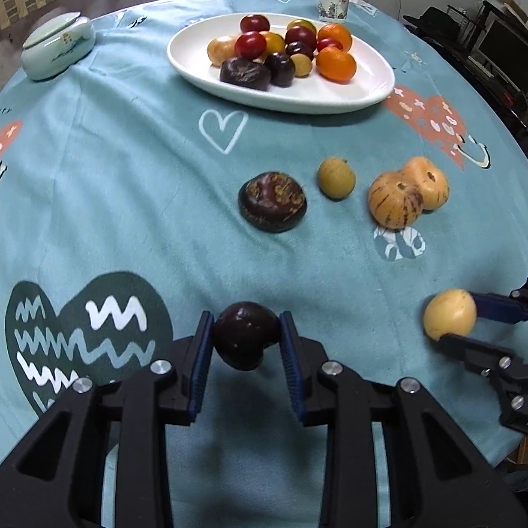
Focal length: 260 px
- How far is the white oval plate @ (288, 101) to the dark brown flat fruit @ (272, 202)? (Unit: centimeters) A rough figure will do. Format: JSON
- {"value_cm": 9}
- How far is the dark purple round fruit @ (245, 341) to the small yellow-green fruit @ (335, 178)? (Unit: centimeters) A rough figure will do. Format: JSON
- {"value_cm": 12}
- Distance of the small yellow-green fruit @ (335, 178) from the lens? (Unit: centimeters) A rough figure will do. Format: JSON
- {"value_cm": 17}
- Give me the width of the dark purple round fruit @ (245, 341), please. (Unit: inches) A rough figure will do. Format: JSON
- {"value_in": 1}
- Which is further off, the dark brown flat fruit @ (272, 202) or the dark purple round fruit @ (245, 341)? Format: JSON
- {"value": "dark brown flat fruit"}
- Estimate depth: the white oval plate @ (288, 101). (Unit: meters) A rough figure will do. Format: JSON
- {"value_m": 0.18}
